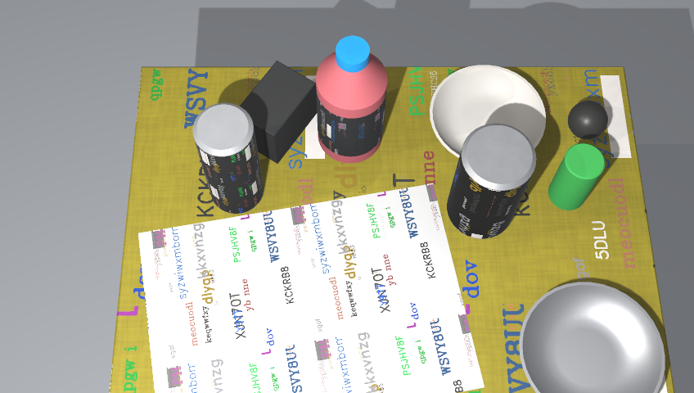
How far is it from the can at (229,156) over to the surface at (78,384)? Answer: 93.3 cm
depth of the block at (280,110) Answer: 88.2 cm
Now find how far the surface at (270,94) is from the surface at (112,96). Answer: 100.1 cm
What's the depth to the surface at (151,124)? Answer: 94.4 cm
